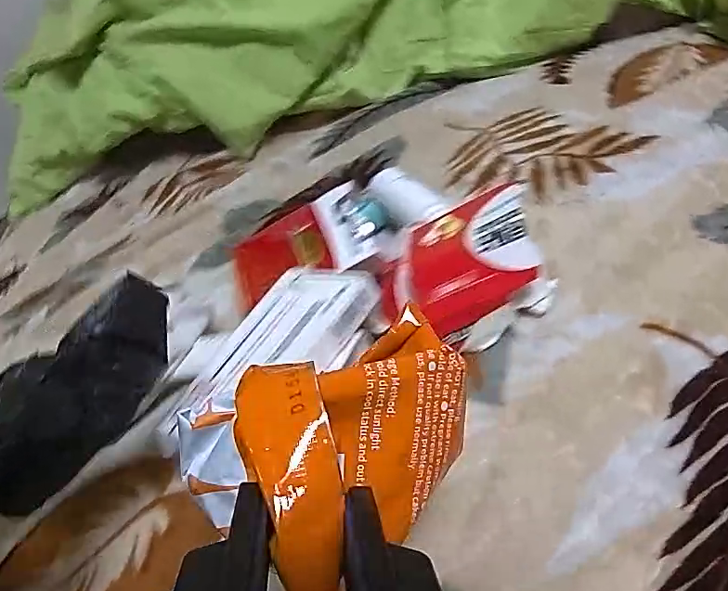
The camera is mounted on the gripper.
> camera-to-spot at pixel (657,14) minus camera-to-spot at pixel (420,257) in cm? No need to be exact. Digits only.
25
> The spot at pixel (638,357) and the spot at pixel (217,15): which one is nearer to the camera?
spot at pixel (638,357)
> Guess how far the spot at pixel (478,432) is from the lens. Measure in cm. No need to be exact. Digits only.
23
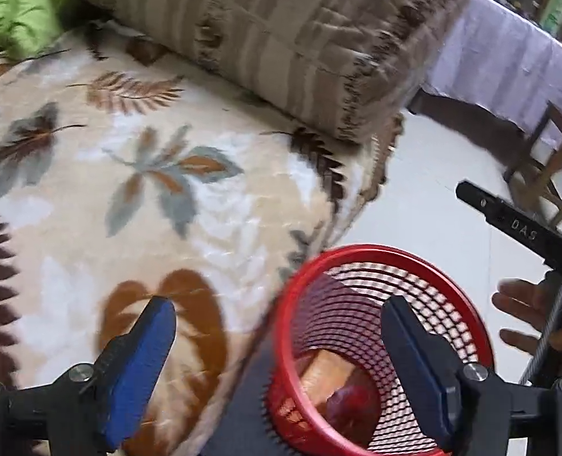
> camera-to-spot at pixel (191,134) minus camera-to-spot at pixel (273,285) in cm? No need to be exact. Digits only.
9
> The spot at pixel (497,271) and the spot at pixel (159,431): which one is nearer to the camera?
spot at pixel (159,431)
> Guess how far the spot at pixel (411,168) is from the lens. Measure in cm. No need to be exact. Digits only.
135
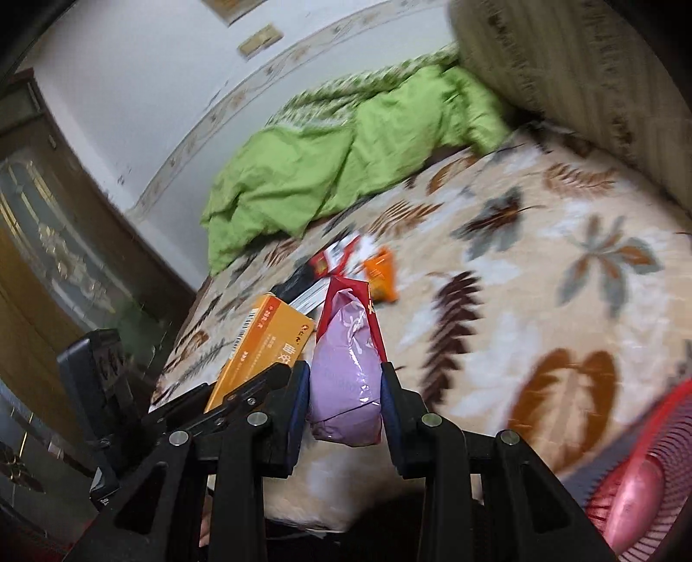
> camera-to-spot at pixel (414,315) minus camera-to-spot at pixel (233,379) in cm? No need to be exact. Digits only.
15
> The spot at pixel (226,234) and the spot at pixel (405,433): which one is nearer to the camera?
spot at pixel (405,433)
> Guess how far the spot at pixel (483,164) is from the lens. Measure in cm. No need to be exact. Digits only.
45
